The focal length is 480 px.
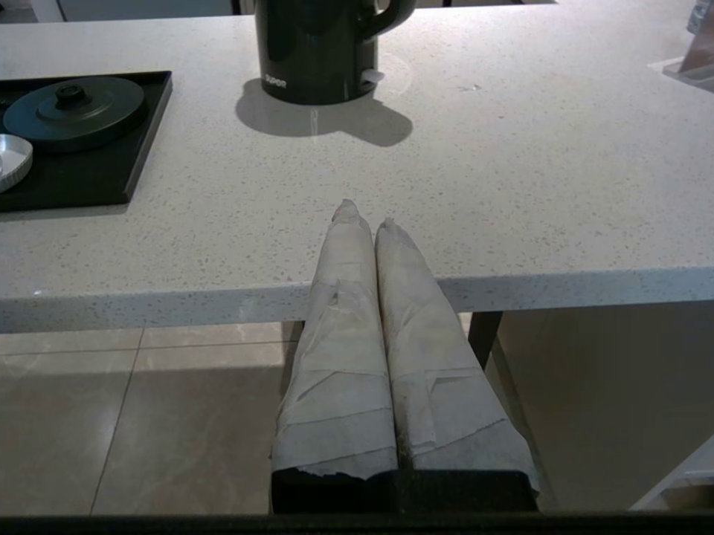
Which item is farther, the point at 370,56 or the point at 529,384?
the point at 529,384

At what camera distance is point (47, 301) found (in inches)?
12.16

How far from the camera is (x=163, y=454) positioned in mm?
1071

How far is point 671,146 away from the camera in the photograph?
45.5cm

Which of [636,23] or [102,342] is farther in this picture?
[102,342]

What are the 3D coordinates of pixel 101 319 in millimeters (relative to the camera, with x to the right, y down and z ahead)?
(-176, 36, 321)

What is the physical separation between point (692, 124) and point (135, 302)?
0.53 metres

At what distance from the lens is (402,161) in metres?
0.43

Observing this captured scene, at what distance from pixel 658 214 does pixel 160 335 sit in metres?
1.24

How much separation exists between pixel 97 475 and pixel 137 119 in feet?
2.98

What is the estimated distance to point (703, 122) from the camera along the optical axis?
0.49m

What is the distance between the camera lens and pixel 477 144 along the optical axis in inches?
17.82

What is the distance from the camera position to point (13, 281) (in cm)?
31.7

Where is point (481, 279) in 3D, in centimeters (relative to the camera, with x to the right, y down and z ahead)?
(8.3, 0.8, 32.6)

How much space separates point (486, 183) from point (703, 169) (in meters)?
0.19

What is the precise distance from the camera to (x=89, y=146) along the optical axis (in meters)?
0.44

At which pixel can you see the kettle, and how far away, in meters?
(318, 44), 0.470 meters

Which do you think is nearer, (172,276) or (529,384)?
(172,276)
